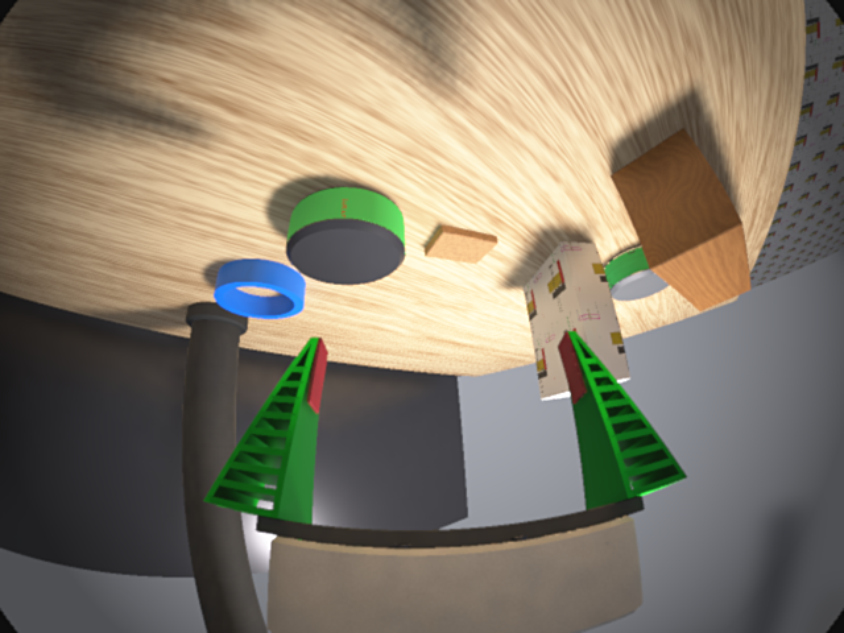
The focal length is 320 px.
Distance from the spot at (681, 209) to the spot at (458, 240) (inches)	6.6 inches
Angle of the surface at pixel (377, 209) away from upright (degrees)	0 degrees
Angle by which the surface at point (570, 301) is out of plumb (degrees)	1 degree
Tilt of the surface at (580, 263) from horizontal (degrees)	90 degrees
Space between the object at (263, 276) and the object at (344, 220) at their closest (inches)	1.9 inches
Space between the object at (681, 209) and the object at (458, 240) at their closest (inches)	4.2 inches
